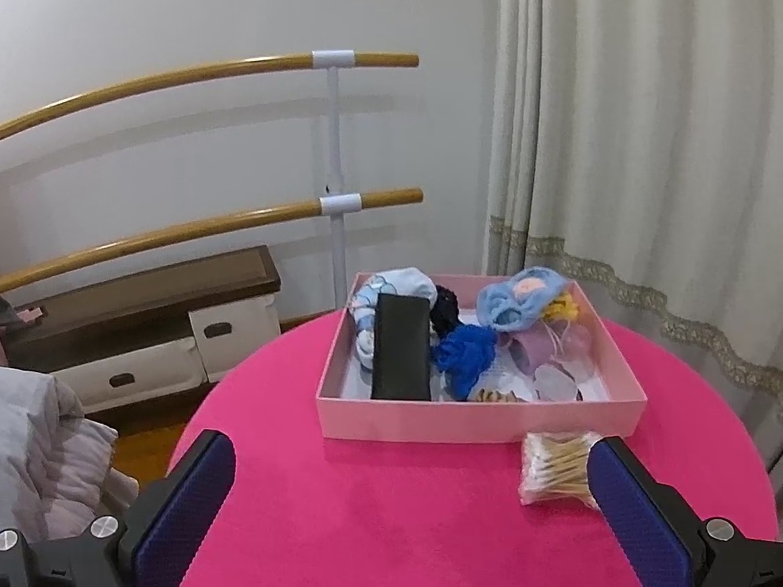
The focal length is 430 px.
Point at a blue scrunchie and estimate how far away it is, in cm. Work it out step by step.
Pixel: (466, 352)
Opposite edges: (440, 340), (483, 371)
Size in pixels = √((483 − 440)² + (371 − 340)²) = 53 px
Physical size ≈ 5.4 cm
Distance = focal length × physical size / size in pixels = 430 × 5.4 / 53 = 43.8 cm
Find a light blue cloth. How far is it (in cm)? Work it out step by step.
Pixel: (499, 309)
Opposite edges: (477, 319), (567, 281)
Size in pixels = √((567 − 477)² + (319 − 281)²) = 98 px
Physical size ≈ 11.1 cm
Distance = focal length × physical size / size in pixels = 430 × 11.1 / 98 = 48.7 cm
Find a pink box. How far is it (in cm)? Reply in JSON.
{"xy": [345, 419], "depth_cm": 36.8}
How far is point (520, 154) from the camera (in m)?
1.452
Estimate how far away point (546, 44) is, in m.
1.173
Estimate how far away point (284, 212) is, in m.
1.227
